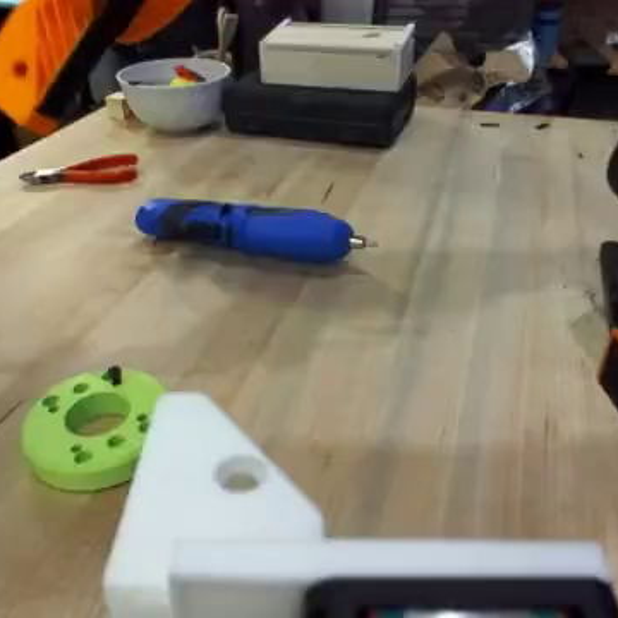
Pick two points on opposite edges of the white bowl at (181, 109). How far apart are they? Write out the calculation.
Real size ≈ 12.4 cm
Edges: (124, 95), (220, 95)
Size in pixels = 220 − 124 = 96 px
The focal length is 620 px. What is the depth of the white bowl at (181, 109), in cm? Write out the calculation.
Depth = focal length × real size ÷ size in pixels = 620 × 12.4 ÷ 96 = 80.1 cm
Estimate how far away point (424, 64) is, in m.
1.455
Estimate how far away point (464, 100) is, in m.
1.471
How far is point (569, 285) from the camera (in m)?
0.528
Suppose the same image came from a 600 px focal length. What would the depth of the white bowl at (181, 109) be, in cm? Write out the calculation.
Depth = focal length × real size ÷ size in pixels = 600 × 12.4 ÷ 96 = 77.5 cm
